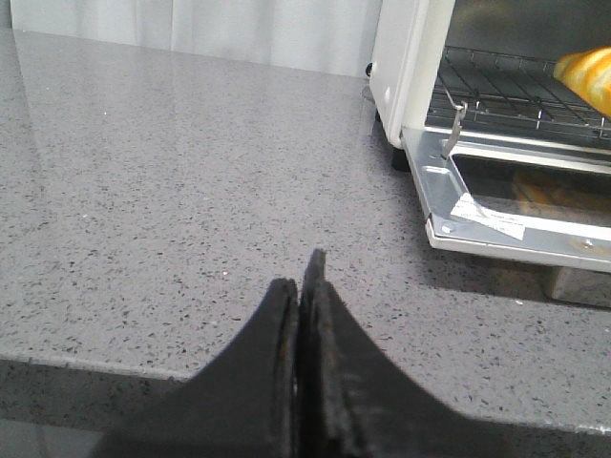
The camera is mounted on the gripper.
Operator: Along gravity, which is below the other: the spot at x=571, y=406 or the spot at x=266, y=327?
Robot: The spot at x=571, y=406 is lower.
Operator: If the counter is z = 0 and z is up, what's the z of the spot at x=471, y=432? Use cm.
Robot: It's 9.8 centimeters up.
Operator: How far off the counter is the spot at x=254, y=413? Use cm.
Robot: Its height is 9.6 centimeters.
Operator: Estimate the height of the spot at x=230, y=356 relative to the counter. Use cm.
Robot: It's 8.9 centimeters up.
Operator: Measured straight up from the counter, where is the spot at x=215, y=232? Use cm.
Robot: It's 0.0 centimeters up.
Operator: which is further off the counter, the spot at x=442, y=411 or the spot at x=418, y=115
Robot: It's the spot at x=442, y=411.
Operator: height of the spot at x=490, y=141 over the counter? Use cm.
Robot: Its height is 4.1 centimeters.
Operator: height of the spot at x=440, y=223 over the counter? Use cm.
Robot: It's 3.7 centimeters up.
